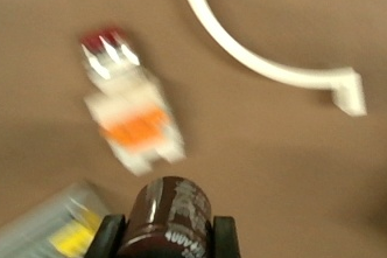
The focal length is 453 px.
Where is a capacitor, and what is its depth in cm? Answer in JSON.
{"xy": [164, 248], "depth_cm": 12.4}
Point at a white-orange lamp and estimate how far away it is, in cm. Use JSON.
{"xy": [133, 117], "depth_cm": 24.8}
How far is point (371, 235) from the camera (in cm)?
29.3
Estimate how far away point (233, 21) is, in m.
0.26
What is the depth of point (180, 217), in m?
0.14
